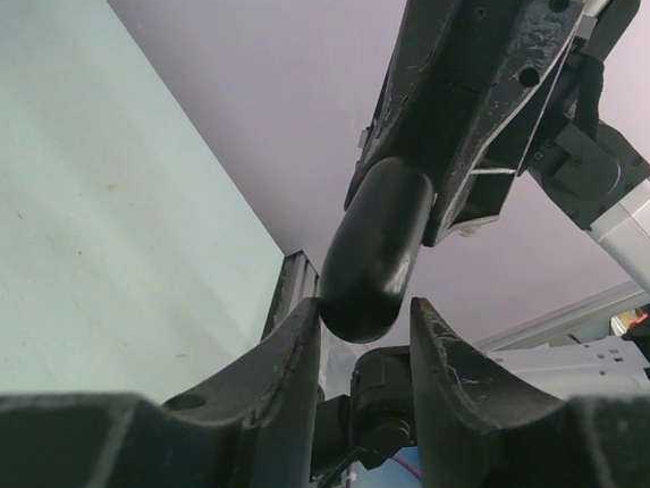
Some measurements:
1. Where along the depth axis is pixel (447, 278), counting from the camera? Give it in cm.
73.3 centimeters
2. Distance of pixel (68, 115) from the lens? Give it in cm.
40.7 centimeters
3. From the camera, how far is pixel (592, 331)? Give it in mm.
727 millimeters
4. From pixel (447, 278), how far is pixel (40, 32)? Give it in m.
0.569 meters
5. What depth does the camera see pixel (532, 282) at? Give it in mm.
724 millimeters
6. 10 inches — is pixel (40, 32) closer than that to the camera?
no
